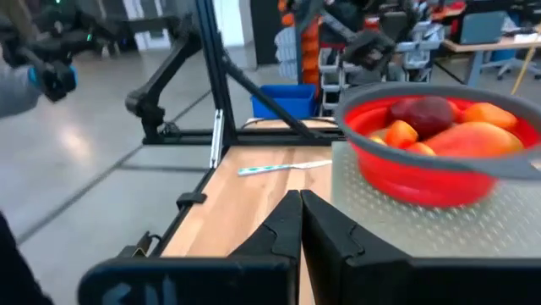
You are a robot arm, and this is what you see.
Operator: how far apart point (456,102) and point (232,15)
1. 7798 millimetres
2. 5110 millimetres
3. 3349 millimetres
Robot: 2
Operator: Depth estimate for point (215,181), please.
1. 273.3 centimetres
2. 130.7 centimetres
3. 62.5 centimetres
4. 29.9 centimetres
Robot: 3
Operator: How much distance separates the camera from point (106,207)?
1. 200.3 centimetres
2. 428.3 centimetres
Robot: 1
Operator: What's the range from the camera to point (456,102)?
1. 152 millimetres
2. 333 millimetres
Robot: 2
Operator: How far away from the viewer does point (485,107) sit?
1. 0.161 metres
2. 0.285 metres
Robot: 2
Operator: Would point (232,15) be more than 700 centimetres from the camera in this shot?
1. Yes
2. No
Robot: 2
